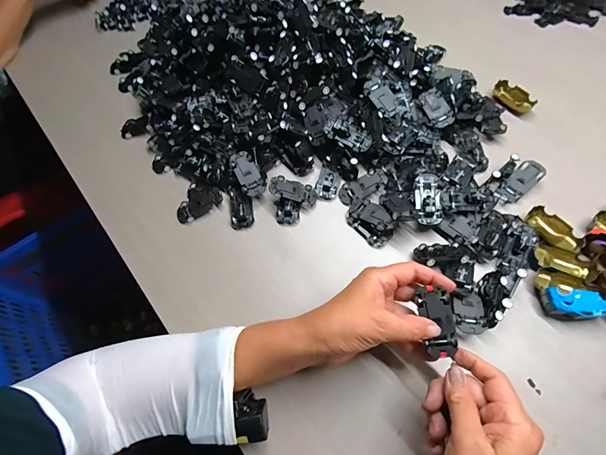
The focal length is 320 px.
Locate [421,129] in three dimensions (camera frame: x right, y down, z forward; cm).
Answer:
(16.3, -13.2, 44.1)

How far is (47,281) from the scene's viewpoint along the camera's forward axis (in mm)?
1055

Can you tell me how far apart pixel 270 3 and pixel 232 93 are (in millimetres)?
128

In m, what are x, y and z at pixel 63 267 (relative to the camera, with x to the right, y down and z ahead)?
(-0.776, 0.134, 1.050)

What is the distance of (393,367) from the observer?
0.330m

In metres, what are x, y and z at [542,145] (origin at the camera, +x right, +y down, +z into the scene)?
(0.341, -0.116, 0.455)

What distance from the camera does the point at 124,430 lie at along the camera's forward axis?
0.942 feet

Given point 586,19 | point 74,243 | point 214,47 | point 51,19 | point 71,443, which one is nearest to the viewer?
point 71,443

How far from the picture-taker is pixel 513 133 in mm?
461

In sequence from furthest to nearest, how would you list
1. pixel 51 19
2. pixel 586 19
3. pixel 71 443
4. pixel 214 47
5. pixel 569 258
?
pixel 51 19
pixel 586 19
pixel 214 47
pixel 569 258
pixel 71 443

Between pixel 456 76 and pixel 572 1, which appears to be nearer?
pixel 456 76

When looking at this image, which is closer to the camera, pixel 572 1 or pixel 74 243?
pixel 572 1

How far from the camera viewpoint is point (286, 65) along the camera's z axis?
1.534 feet

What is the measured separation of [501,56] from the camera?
0.547 metres

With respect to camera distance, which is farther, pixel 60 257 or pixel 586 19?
pixel 60 257

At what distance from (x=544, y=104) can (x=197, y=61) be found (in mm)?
522

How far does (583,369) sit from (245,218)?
1.344 ft

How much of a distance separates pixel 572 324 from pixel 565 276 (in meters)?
0.053

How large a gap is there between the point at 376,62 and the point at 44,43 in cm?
78.7

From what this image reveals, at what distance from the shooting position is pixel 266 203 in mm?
440

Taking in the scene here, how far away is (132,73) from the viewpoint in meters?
0.595

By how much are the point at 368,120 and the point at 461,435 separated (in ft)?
1.241

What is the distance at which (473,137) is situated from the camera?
1.467ft
